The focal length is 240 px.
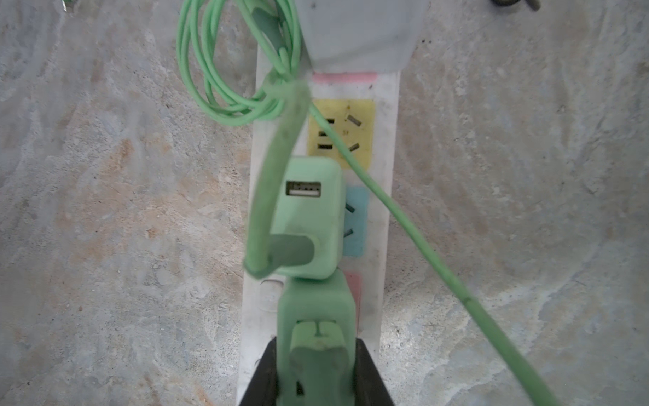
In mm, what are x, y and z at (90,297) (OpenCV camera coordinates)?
(-189, 70, 184)

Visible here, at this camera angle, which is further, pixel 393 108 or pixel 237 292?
pixel 237 292

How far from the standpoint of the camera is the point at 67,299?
7.34 inches

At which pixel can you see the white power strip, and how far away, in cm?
(387,154), 13.3 cm

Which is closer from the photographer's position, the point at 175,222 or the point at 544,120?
the point at 544,120

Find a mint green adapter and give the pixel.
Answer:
[317,313]

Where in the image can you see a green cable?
[274, 173]

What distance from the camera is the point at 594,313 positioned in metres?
0.137

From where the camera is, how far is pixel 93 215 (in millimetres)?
185

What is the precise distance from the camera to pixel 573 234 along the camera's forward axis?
0.460ft

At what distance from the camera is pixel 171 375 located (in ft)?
0.565

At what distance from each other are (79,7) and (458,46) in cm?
28.5

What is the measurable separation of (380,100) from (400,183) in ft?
0.159

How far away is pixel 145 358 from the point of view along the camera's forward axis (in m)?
0.175

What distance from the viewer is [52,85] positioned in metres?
0.193

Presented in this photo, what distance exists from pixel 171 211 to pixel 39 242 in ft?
0.418

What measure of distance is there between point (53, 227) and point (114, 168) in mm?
74

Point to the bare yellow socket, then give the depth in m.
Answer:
(340,132), 0.134 m

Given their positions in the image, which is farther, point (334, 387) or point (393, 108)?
point (393, 108)

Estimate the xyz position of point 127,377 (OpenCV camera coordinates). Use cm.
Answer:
(-15.5, 12.8, 17.7)

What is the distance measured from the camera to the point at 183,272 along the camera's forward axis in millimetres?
173
